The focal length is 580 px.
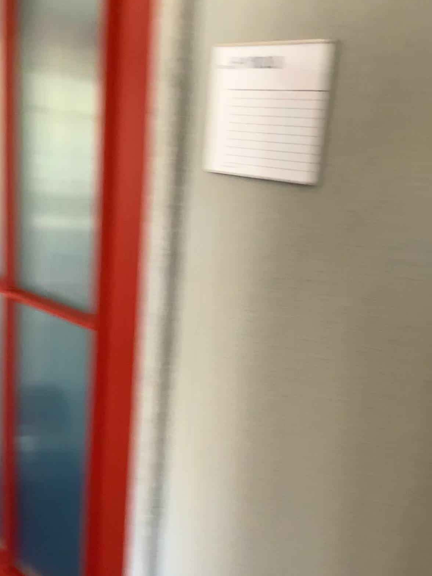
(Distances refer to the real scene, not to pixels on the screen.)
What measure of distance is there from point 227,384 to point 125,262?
0.37m

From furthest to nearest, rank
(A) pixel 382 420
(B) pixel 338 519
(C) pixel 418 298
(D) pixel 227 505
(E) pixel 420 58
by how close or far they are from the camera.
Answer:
(D) pixel 227 505
(B) pixel 338 519
(A) pixel 382 420
(C) pixel 418 298
(E) pixel 420 58

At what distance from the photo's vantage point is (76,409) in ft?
5.18

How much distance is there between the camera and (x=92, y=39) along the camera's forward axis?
2138 millimetres

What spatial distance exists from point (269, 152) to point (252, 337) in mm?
317

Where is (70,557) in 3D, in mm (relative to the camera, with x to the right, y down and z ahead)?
(-401, 743, 1635)

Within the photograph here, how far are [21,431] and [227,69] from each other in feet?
4.16

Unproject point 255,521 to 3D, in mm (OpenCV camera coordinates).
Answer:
(72, 427, 1086)

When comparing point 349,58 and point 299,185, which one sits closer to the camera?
point 349,58

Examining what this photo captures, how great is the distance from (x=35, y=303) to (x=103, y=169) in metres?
0.57

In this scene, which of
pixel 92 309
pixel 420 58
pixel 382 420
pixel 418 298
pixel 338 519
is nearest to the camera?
pixel 420 58

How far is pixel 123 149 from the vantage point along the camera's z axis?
1.20m

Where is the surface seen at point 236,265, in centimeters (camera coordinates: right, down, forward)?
(4, -4, 102)

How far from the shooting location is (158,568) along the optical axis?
4.18ft

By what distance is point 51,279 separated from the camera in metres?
1.57

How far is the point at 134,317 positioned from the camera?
1276 mm

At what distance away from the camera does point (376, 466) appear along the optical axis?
92 centimetres

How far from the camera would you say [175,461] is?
1.19 meters

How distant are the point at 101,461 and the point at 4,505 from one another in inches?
24.0

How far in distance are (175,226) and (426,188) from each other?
45 centimetres

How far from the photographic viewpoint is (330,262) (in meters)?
0.91

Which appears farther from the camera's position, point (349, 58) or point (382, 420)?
point (382, 420)

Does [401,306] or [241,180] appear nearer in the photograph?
[401,306]
